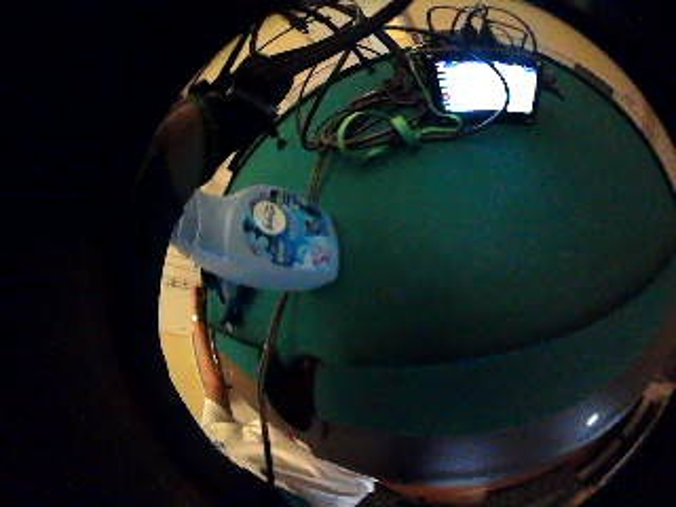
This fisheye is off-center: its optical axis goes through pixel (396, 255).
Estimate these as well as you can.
### Distance between the spot at (432, 277) and the spot at (343, 315) please
Give it in meters.
0.094

### How far away does the spot at (298, 161) sit from the point where this was shot? Give it in meters.
0.294

### Quick one: depth of the spot at (432, 277)? Give it in meters.
0.138

### how far is it the spot at (273, 176) to the spot at (514, 353)
Give it in meters.
0.534

### Which one is closer to the lens, the spot at (512, 301) or the spot at (514, 353), in this image?
spot at (514, 353)

### What depth does the camera see the spot at (484, 117) at? Give it in meters.
0.146

